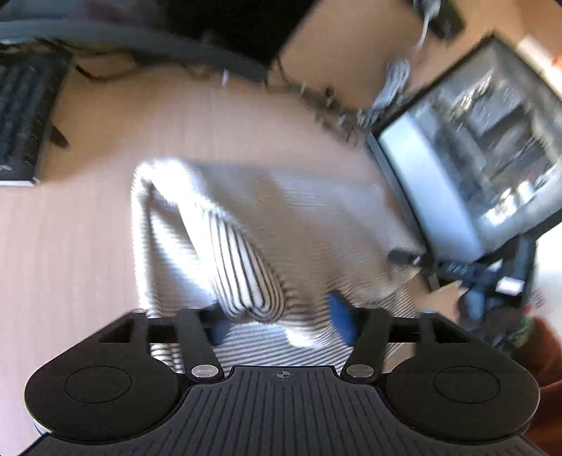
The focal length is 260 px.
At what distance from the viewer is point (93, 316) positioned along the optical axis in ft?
0.41

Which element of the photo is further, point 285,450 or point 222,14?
point 222,14

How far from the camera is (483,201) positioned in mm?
345

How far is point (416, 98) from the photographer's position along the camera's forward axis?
0.43 m

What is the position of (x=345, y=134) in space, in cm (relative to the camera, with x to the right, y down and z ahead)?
(11.9, -18.8, 48.1)

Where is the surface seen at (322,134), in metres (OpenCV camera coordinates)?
(0.064, -0.162, 0.418)

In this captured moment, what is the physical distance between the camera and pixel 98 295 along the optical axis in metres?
0.13

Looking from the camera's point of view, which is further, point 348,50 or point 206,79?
point 348,50

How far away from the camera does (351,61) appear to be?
0.42 meters

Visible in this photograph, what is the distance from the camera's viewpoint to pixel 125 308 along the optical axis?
0.458 feet

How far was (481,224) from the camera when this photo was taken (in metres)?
0.34

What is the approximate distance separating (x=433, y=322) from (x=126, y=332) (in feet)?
0.37

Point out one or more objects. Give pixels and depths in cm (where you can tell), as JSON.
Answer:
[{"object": "black keyboard", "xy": [21, 119]}, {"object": "striped cloth", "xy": [246, 281], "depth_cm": 13.5}]

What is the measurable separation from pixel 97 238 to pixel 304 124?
0.35 m

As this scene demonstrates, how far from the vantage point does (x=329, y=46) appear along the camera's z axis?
1.252 ft

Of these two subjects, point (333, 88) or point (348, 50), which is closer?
point (348, 50)

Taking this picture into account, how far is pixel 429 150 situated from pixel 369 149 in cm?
13.7

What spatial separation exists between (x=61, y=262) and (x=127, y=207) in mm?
67
